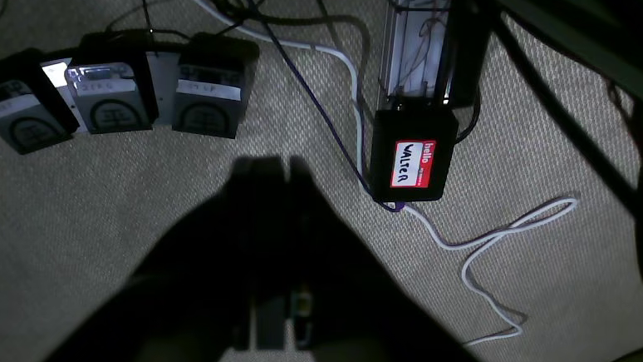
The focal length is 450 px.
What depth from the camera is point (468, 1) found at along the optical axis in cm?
51.5

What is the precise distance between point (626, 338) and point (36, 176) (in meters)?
1.276

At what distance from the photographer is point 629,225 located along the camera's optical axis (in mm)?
889

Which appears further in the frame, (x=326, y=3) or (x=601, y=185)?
(x=601, y=185)

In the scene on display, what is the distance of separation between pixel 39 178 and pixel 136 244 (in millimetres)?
198

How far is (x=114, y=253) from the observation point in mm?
786

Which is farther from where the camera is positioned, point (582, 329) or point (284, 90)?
point (582, 329)

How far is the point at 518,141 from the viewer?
758mm

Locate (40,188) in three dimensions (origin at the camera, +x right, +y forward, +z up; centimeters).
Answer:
(-46.1, 68.7, -1.2)

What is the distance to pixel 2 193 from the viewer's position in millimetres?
685

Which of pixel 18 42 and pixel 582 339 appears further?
pixel 582 339

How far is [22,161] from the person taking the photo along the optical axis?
0.655 meters

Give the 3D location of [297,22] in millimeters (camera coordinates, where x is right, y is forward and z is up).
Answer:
(-33, 591, 205)

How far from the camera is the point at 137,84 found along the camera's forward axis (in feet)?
1.886

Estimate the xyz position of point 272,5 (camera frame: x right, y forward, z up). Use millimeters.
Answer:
(-65, 576, 222)

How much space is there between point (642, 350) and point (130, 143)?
48.32 inches

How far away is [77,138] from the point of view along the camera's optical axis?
64.6cm

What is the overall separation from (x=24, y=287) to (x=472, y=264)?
0.878 meters

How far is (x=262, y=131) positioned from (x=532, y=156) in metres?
0.438

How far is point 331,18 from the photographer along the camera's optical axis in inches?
23.27

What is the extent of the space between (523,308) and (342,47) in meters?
0.721
